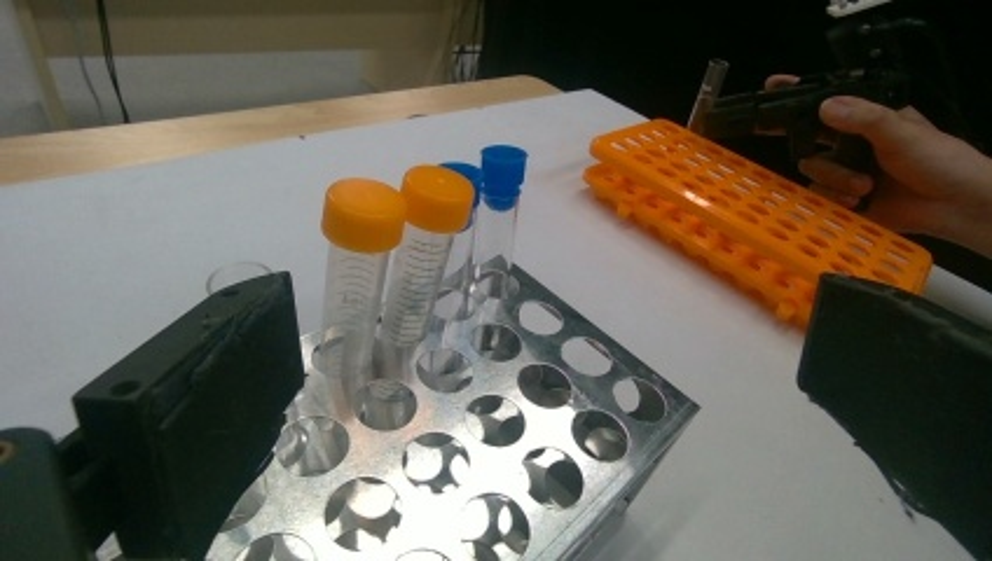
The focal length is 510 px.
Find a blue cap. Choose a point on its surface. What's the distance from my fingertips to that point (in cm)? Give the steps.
Where the fingertips would meet: at (540, 289), depth ≈ 11.2 cm
Blue cap: at (504, 157), depth ≈ 17.5 cm
Forward = object depth − fingertip depth = 17.5 − 11.2 = 6.3 cm
Right of the fingertips ≈ -0.7 cm
Down from the fingertips ≈ -4.4 cm
Straight-line distance = √(forward² + right² + down²) = √(6.3² + (-0.7)² + (-4.4)²) = 7.7 cm
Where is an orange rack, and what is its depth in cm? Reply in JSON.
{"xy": [766, 232], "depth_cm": 34.6}
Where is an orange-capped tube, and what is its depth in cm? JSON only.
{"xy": [363, 220], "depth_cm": 12.6}
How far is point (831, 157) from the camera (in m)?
0.400
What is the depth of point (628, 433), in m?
0.162
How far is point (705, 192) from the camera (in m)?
0.373
